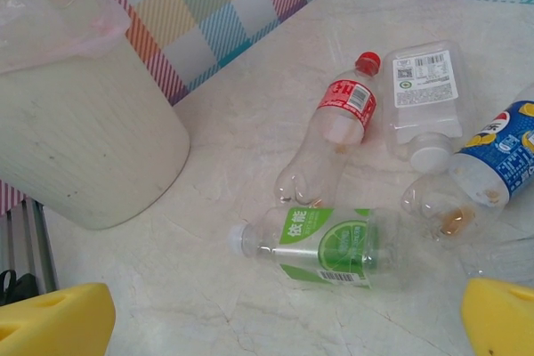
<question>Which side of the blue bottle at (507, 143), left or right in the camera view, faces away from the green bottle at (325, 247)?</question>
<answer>Right.</answer>
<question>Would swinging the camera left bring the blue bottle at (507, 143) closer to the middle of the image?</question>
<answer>No.</answer>
